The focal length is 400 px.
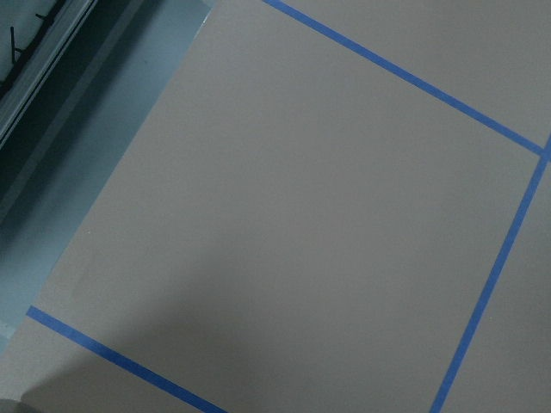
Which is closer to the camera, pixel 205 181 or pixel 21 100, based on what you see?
pixel 205 181

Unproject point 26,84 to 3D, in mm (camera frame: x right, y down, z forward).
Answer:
(-692, -343, 1104)

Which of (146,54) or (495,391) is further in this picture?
(146,54)

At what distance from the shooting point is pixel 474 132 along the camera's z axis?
43.4cm

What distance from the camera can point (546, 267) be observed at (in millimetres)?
424

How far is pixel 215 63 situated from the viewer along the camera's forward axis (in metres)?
0.42

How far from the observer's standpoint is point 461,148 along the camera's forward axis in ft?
1.41

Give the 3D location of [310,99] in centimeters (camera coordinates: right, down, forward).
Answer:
(3.7, -11.5, 42.2)

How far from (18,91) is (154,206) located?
0.97m

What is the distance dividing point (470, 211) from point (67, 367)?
43.1 centimetres

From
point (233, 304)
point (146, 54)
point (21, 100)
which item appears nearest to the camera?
point (233, 304)

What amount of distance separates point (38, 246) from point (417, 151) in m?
1.12

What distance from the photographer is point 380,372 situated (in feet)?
1.31

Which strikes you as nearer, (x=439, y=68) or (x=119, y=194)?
(x=119, y=194)

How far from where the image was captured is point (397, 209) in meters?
0.42

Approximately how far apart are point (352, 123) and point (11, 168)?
1.14 metres

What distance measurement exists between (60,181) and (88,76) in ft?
1.10

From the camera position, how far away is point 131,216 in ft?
1.29

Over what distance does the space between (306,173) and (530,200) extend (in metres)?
0.25

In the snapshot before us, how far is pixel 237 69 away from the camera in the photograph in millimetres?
419

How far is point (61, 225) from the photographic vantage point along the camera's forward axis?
1.17 meters

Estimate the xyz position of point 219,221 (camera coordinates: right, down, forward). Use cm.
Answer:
(-5.7, 1.3, 40.2)

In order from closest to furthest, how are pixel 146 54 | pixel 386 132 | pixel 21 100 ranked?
pixel 386 132
pixel 21 100
pixel 146 54
